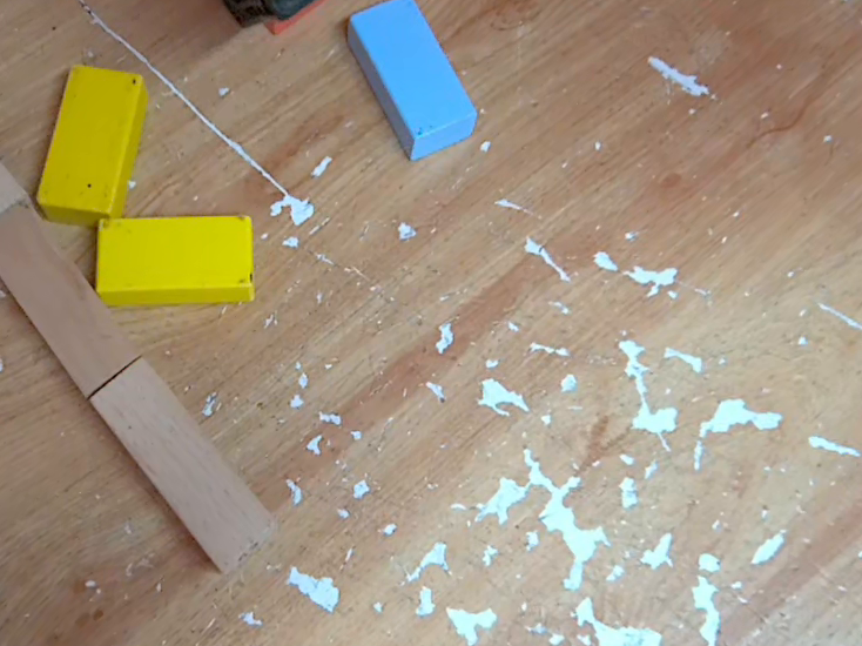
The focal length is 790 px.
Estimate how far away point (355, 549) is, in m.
0.283
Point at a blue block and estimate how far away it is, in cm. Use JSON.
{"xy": [392, 39], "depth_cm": 32.2}
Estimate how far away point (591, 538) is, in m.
0.286
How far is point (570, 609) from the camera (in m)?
0.280
